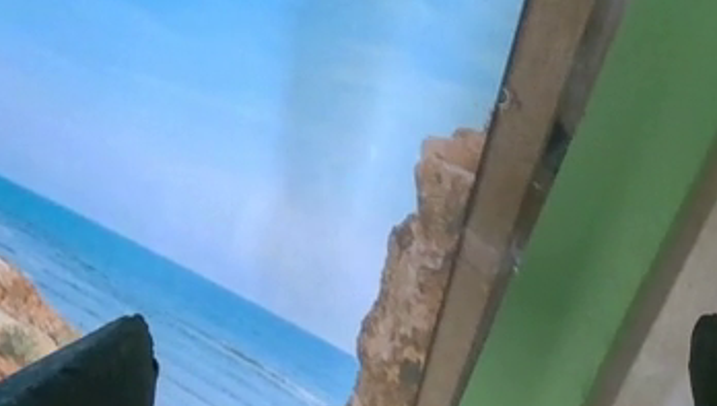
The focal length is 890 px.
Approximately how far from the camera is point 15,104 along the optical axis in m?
0.24

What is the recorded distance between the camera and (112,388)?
0.426 feet

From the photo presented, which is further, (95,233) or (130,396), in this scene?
(95,233)

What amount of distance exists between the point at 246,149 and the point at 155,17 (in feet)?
0.12

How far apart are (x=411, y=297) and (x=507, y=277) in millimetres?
24

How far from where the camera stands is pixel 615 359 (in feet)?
0.56

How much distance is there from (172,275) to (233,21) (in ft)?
0.22

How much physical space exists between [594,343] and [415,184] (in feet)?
0.16

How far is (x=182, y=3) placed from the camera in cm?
20.3

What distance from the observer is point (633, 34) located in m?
0.15

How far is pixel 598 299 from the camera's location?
17.0cm

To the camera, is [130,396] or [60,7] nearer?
[130,396]

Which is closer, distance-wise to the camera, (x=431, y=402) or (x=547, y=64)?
(x=547, y=64)

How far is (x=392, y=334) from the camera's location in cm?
19.8

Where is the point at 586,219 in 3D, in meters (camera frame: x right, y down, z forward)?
(0.044, 0.003, 0.167)

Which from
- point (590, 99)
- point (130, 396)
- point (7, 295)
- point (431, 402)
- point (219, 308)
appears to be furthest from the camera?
point (7, 295)

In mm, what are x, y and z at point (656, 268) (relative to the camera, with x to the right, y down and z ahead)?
(56, 12, 162)

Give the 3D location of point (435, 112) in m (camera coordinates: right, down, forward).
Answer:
(0.016, -0.018, 0.178)

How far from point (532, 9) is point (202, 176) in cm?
9.0

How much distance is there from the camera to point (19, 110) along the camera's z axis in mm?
240

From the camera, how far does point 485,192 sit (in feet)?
0.58

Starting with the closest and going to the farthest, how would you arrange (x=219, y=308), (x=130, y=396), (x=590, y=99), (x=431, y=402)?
(x=130, y=396) → (x=590, y=99) → (x=431, y=402) → (x=219, y=308)

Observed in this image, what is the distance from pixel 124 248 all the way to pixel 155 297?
15 mm
